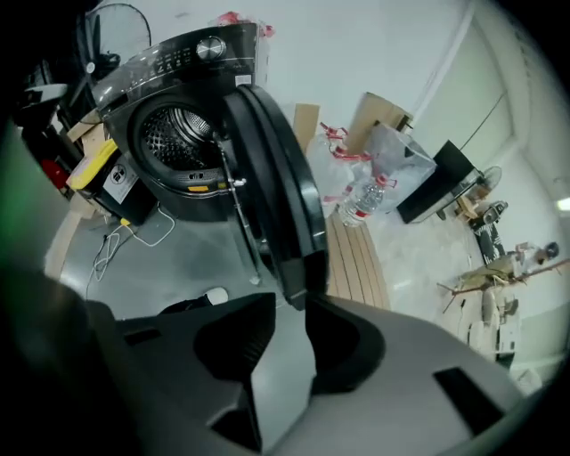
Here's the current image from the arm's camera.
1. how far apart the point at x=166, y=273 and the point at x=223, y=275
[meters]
I'd say 0.371 m.
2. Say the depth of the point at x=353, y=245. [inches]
Maybe 40.5 in.
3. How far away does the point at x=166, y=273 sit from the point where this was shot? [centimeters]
That's 62.8 cm.
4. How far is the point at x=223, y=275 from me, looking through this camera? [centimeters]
72.6 cm or so.
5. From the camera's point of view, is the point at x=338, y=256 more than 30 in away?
yes
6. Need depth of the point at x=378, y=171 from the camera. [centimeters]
The camera is 95.7 cm from the point at x=378, y=171.
